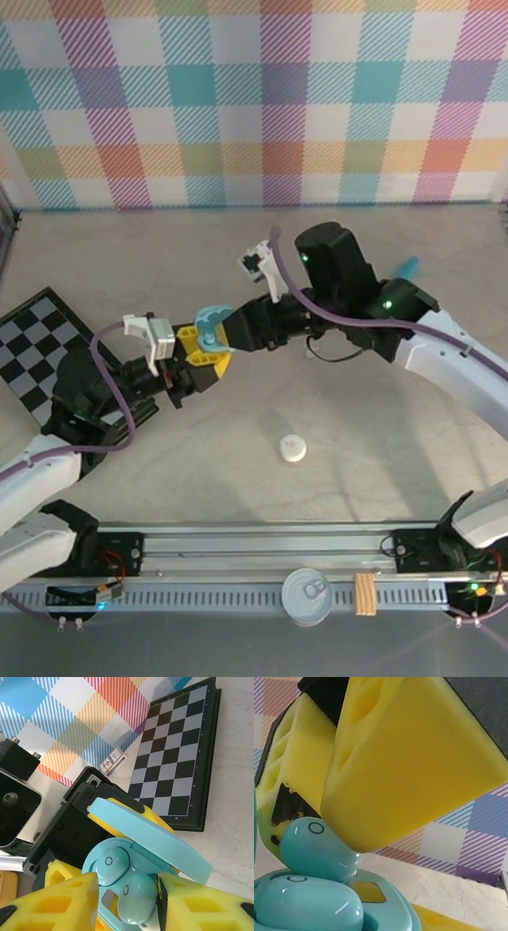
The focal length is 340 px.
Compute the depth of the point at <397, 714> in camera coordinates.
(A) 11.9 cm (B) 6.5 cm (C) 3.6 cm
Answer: (B) 6.5 cm
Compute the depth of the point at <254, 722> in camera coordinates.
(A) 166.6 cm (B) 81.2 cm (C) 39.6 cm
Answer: (B) 81.2 cm
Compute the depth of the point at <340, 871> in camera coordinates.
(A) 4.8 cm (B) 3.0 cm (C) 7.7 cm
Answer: (C) 7.7 cm
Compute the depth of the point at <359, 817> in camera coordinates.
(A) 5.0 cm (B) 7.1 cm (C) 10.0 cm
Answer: (B) 7.1 cm
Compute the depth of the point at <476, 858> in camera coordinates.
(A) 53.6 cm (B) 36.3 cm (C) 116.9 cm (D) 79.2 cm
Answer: (D) 79.2 cm
